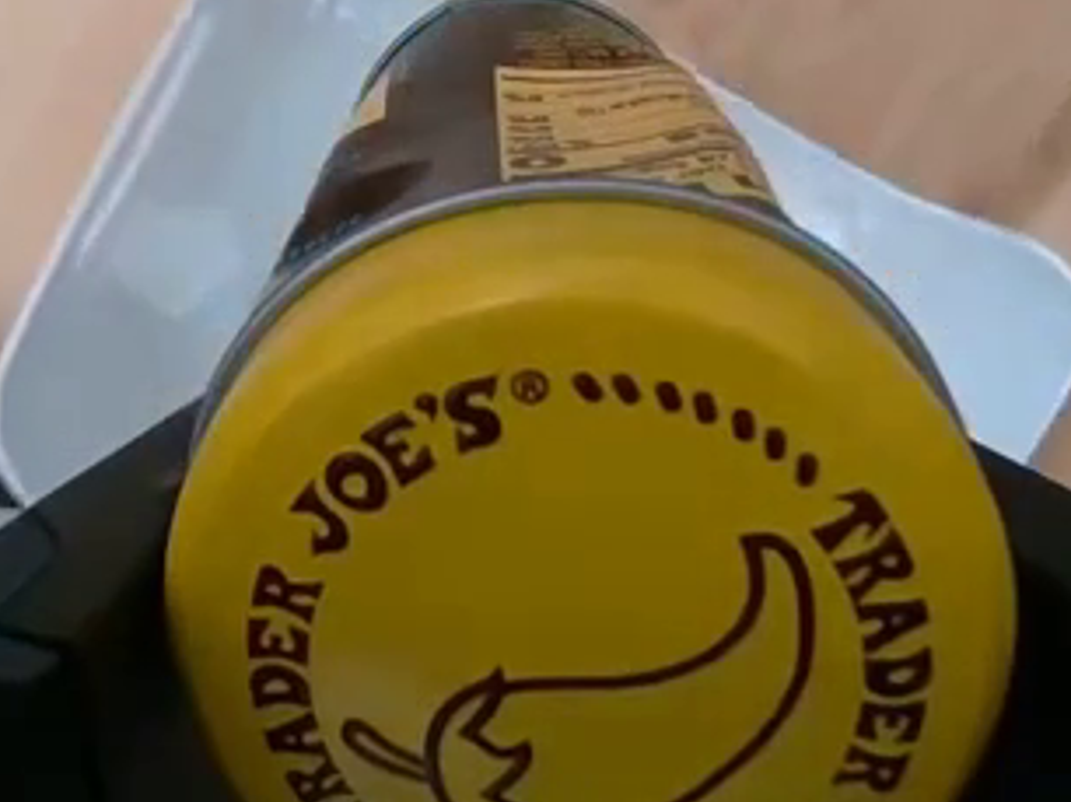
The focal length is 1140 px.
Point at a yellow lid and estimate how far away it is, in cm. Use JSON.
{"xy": [593, 583], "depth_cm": 6.1}
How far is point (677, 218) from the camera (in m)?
0.06
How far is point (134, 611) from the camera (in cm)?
6.5
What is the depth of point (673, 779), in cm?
6.3
